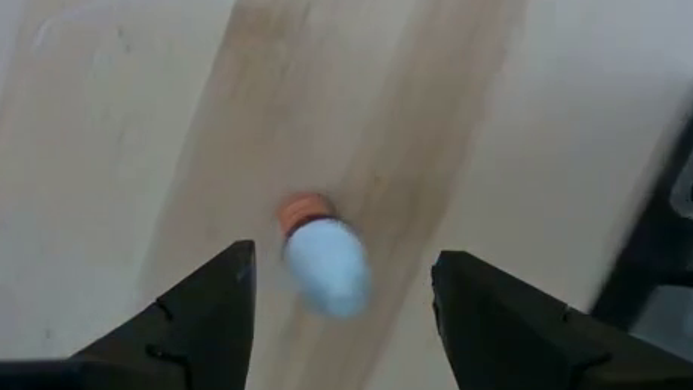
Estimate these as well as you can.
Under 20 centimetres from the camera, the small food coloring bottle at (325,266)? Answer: yes
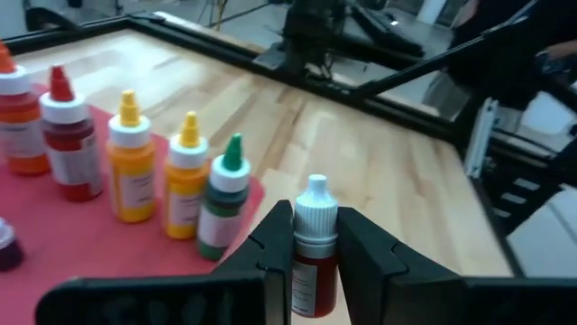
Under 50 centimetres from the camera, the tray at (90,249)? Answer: yes
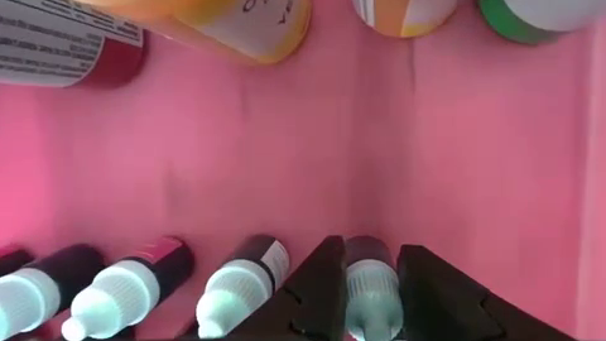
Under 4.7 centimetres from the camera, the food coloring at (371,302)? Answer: no
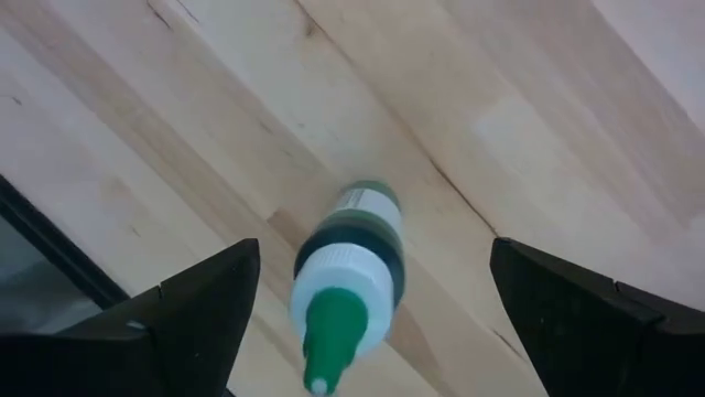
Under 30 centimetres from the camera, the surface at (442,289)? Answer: yes
